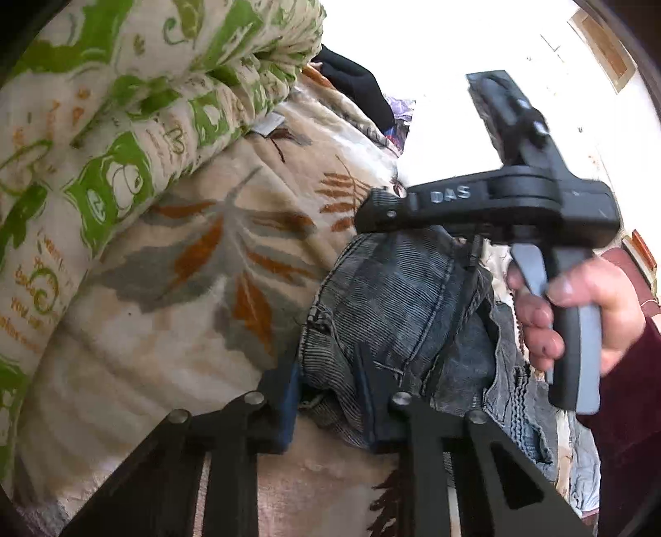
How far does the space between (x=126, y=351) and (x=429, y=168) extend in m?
0.42

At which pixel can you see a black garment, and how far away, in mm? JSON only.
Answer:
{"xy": [355, 83], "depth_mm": 333}

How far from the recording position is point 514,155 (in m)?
0.10

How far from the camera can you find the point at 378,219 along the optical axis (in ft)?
0.45

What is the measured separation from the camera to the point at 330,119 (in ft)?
1.05

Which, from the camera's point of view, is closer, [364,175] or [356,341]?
[356,341]

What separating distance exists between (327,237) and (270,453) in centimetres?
15.8

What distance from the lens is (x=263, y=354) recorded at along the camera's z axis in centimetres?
11.1

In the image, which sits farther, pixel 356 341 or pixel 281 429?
pixel 356 341

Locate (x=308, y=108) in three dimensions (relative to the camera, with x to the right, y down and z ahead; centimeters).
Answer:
(-2.6, -25.5, 30.6)

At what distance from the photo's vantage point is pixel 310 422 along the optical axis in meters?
0.10

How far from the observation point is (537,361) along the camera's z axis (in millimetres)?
114

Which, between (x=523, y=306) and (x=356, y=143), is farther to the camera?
(x=356, y=143)

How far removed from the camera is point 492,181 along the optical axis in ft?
0.30

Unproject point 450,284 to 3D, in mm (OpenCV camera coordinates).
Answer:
(73, 1, 137)

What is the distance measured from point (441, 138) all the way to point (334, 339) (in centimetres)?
39.6

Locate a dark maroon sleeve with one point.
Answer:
[623, 396]

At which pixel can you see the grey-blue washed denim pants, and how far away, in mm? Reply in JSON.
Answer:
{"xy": [396, 298], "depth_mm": 126}

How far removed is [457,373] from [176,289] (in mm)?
165

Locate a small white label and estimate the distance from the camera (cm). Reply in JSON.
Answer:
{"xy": [269, 123], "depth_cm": 24.7}

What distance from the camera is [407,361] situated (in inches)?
4.74
